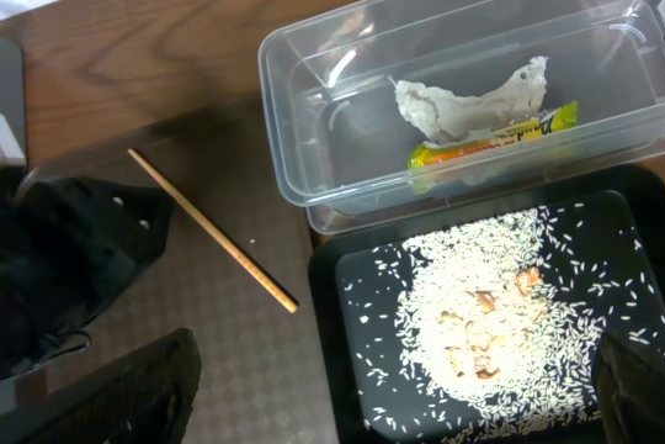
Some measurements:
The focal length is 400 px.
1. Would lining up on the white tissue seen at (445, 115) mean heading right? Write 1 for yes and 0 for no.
1
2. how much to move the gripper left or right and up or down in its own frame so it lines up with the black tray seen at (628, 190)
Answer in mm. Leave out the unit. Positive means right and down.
[+188, +39]
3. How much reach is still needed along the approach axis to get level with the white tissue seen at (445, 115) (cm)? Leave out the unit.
26.5
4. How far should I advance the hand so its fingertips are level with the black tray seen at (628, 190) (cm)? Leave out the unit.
22.7
